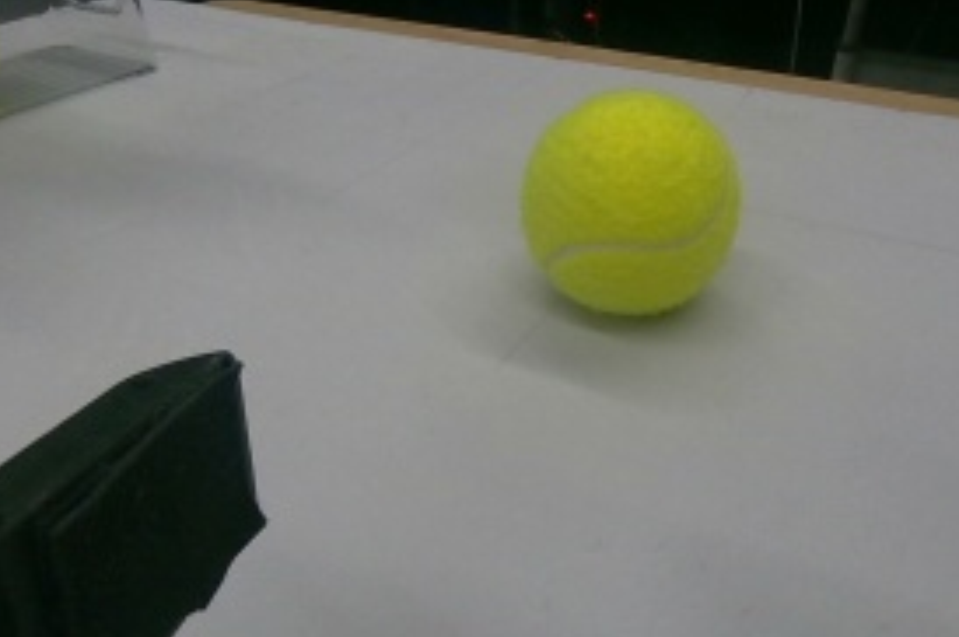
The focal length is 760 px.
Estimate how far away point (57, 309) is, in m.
0.244
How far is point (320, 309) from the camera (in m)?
0.246
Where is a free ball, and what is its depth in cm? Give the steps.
Position in the image: (631, 201)
Opposite edges: (631, 89), (631, 316)
Span in pixels = 316 - 89 = 227 px
True span ≈ 6.4 cm
Distance = focal length * true span / span in pixels = 760 * 6.4 / 227 = 21.4 cm
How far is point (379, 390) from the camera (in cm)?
21.4
